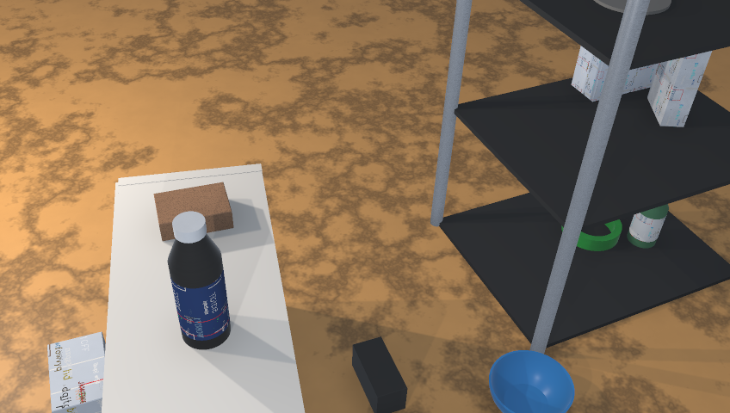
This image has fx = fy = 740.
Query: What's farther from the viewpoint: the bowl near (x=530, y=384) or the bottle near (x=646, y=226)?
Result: The bottle
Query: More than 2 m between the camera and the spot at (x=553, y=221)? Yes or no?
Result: No
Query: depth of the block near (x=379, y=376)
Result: 1.03 m
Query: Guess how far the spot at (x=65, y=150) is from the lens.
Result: 1.48 m
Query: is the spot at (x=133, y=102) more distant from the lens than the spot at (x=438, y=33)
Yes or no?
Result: No
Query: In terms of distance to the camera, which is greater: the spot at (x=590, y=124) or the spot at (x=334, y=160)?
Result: The spot at (x=334, y=160)
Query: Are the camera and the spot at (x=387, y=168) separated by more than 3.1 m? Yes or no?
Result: No
